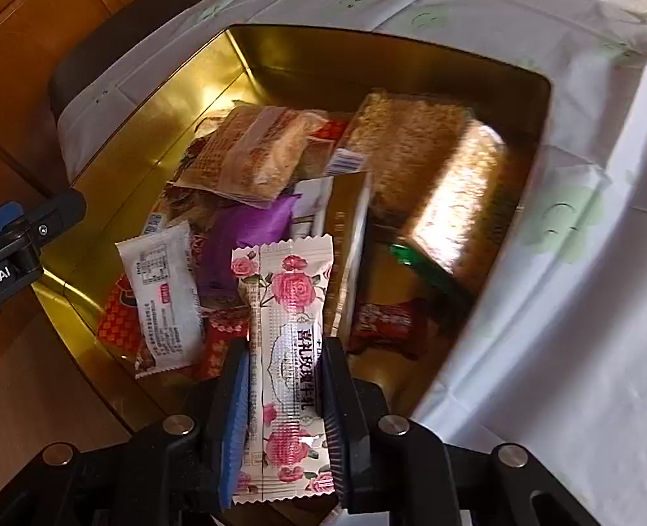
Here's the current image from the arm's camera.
In this picture, how far from the camera is the point at 227,376?
Options: 95 mm | 43 mm
Answer: 95 mm
In this picture, how far from the camera is the rose-print snack packet seen at 286,327?
Options: 504 mm | 115 mm | 241 mm | 1055 mm
Answer: 115 mm
In this picture, how far from the camera is the point at 63,217?
Options: 170 mm | 66 mm | 106 mm
Answer: 170 mm
In this picture, how far from the camera is the point at 280,487?
Options: 103 mm | 159 mm
Answer: 103 mm
In this picture, how far from the camera is the point at 506,29?
Options: 286 mm | 174 mm
Answer: 286 mm
